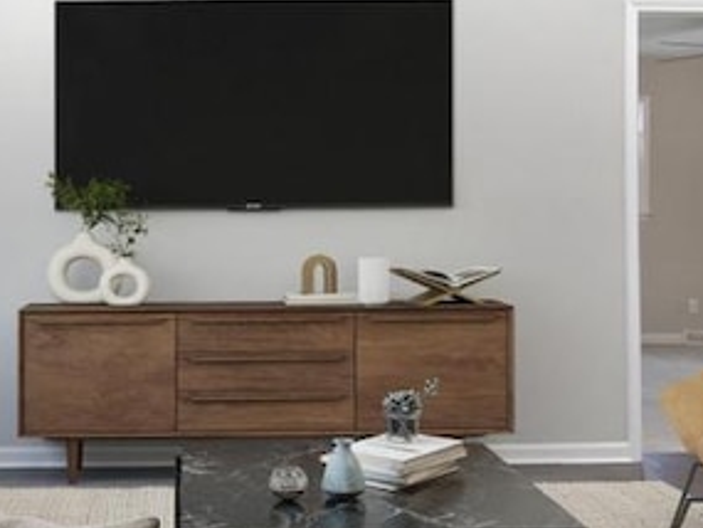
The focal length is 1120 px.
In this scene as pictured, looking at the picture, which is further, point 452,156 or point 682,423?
point 452,156

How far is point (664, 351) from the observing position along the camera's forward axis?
8716 millimetres

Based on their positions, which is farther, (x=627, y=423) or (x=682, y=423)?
(x=627, y=423)

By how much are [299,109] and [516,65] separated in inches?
37.7

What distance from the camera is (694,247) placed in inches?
362

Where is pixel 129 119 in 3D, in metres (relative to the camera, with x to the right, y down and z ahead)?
(-0.95, -0.62, 4.71)

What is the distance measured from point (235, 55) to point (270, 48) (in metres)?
0.15

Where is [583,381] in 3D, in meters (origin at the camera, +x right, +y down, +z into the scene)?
(0.99, 0.50, 5.05)

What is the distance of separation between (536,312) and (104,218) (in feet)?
6.25

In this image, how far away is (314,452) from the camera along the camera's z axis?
10.9ft

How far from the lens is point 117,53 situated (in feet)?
15.4

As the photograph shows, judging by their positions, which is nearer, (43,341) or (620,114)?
(43,341)

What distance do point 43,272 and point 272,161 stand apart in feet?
3.62

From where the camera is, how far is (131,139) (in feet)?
15.5

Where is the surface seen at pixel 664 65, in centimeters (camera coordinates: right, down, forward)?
(245, -158, 928)

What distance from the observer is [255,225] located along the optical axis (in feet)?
15.8

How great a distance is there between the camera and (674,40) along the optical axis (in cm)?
864

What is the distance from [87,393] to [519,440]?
1899 millimetres

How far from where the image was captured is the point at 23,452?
4.68 meters

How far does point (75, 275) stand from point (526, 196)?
1.98m

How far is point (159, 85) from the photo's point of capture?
4.73m
